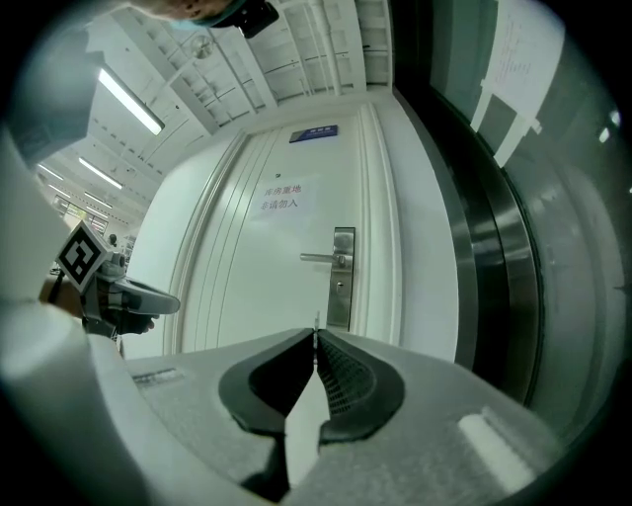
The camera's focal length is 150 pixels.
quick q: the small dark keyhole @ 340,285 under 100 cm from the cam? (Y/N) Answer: Y
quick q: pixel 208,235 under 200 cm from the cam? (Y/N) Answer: Y
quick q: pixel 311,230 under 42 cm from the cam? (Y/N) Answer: N
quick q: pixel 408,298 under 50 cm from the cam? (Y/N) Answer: Y
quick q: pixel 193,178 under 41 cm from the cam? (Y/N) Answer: N
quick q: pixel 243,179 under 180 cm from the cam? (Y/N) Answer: Y
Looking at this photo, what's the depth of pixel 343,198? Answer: approx. 55.1 cm
